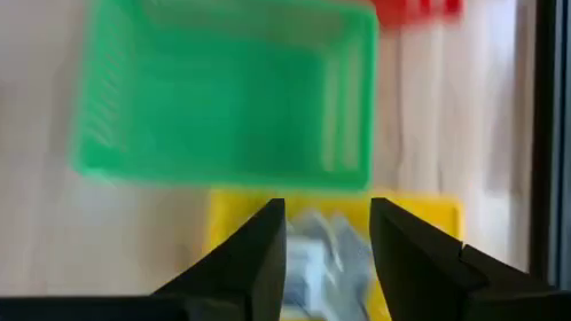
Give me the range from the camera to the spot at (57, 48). 22.9 centimeters
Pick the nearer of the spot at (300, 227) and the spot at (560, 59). The spot at (300, 227)
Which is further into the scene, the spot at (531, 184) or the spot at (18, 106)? The spot at (531, 184)
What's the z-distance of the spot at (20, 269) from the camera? 22.0 centimeters
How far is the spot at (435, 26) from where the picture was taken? 29.4 centimeters
